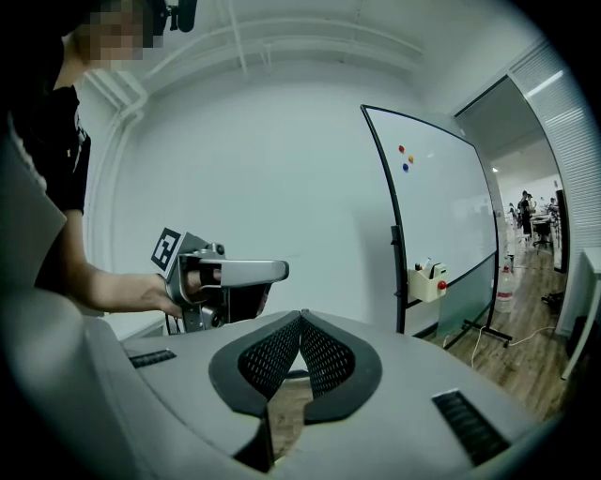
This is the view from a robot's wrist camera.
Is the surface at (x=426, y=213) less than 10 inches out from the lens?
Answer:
nope
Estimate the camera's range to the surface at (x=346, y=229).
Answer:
39.5 inches
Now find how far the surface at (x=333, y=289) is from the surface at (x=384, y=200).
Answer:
31.6 inches
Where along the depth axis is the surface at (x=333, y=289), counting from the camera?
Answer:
38.4 inches
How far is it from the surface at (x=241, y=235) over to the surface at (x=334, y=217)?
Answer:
26.5 inches
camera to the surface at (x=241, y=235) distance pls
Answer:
37.4 inches
